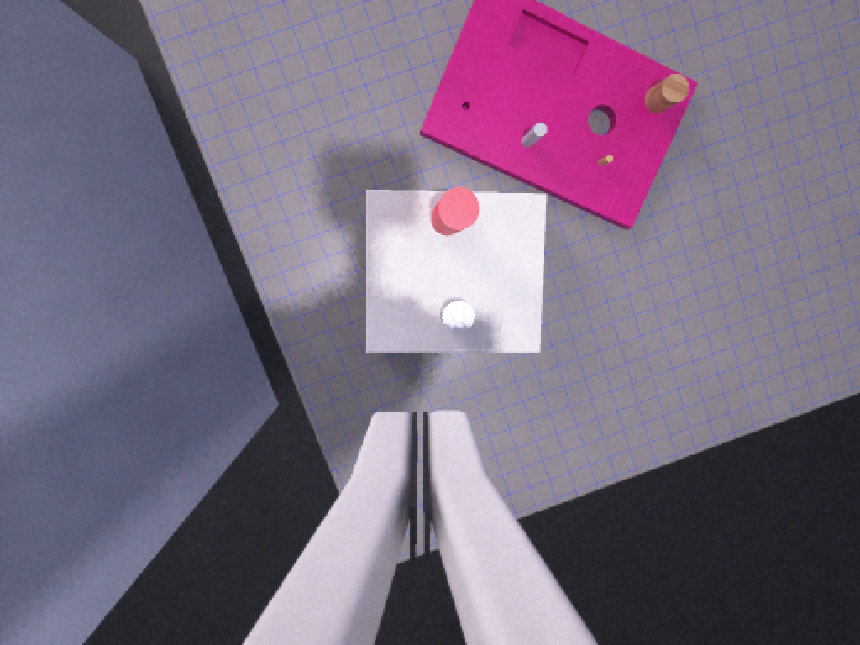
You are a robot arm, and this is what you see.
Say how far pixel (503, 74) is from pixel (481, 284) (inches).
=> 5.5
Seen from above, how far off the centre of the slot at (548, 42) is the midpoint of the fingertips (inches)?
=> 8.0
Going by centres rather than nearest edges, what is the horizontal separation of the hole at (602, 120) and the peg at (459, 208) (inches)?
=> 4.9
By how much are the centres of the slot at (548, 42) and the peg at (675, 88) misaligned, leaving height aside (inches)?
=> 3.2
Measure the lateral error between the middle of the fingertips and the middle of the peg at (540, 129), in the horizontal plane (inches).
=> 5.7
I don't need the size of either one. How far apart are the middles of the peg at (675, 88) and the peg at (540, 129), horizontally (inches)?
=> 3.6
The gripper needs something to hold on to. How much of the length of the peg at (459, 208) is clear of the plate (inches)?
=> 2.3
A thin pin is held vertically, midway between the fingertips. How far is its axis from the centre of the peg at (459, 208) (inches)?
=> 2.8
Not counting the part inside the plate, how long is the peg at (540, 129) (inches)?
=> 1.2
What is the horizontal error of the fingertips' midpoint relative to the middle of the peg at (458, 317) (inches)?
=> 1.3
